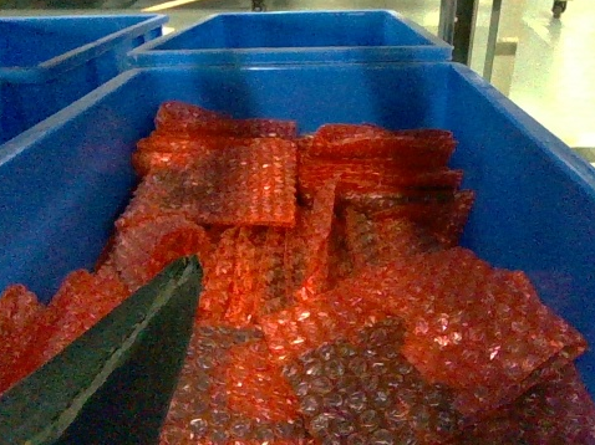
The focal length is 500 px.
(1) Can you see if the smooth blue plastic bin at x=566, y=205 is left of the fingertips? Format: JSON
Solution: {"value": false}
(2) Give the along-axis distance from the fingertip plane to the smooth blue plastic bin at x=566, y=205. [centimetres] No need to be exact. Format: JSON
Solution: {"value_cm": 15}
